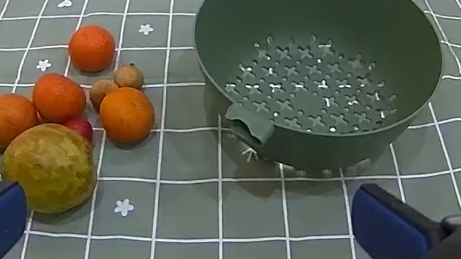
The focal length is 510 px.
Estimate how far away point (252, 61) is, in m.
0.455
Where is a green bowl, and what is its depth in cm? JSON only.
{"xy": [320, 61], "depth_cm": 45.9}
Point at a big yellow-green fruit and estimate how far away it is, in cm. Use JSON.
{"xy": [46, 158], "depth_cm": 32.2}
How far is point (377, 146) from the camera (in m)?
0.326
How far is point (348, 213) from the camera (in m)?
0.345
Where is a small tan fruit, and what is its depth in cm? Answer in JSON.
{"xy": [129, 76], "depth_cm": 42.4}
